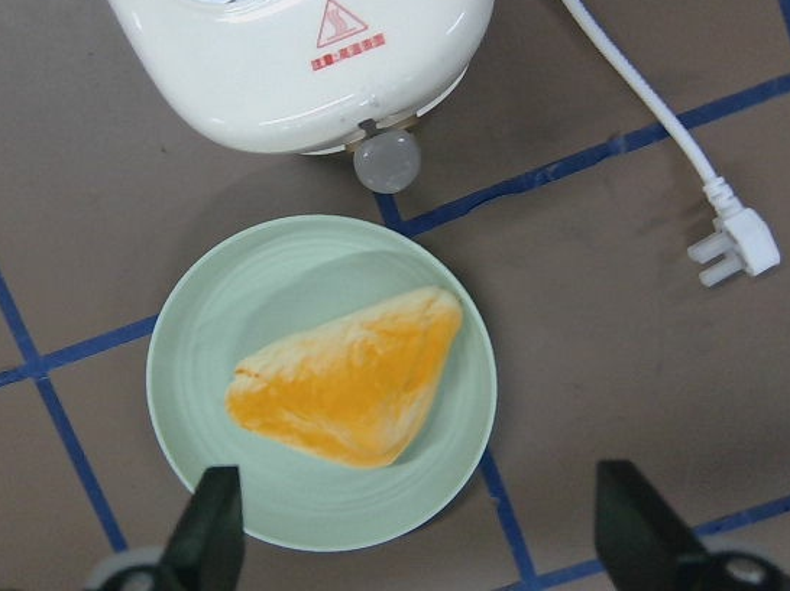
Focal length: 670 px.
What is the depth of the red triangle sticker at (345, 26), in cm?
21.8
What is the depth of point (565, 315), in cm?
38.8
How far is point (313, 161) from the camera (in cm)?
38.3
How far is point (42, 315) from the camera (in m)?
0.408
